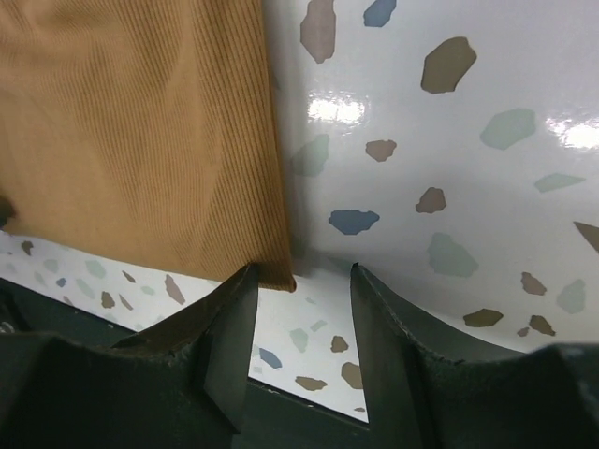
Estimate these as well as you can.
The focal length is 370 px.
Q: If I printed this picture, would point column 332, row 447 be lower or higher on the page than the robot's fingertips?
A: lower
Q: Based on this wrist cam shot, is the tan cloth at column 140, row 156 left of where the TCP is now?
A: yep
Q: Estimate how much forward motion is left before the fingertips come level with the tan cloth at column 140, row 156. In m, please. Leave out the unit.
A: 0.032
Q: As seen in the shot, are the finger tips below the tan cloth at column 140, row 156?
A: yep
